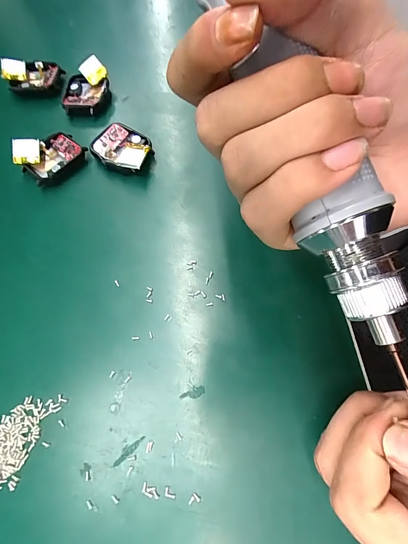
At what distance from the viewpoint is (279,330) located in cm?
19.6

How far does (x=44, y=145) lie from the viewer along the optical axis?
0.253 metres

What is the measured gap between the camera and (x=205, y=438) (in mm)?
171

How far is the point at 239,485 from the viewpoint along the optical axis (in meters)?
0.163

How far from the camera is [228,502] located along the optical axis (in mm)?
160

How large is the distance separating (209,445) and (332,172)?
5.95 inches

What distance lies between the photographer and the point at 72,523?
0.521ft

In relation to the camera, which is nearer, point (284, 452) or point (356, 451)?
point (356, 451)

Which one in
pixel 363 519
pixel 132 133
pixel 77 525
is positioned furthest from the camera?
pixel 132 133

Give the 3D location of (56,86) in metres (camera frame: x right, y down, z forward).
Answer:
(-0.135, -0.170, 0.282)

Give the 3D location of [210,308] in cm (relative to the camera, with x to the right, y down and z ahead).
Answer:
(0.4, 2.4, 20.1)

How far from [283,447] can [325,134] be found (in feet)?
0.515

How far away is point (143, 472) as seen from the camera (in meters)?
0.166

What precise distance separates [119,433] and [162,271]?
101 mm

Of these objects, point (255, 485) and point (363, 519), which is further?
point (255, 485)

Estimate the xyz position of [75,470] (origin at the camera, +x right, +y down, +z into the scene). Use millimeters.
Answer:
(-70, 108, 167)

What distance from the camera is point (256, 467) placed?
166 mm

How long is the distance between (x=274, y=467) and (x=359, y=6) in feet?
0.662

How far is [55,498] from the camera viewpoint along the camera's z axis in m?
0.163

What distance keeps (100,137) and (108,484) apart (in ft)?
0.796

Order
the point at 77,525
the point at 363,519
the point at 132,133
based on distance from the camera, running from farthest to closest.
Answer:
the point at 132,133 > the point at 77,525 > the point at 363,519

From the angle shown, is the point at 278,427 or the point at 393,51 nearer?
the point at 393,51
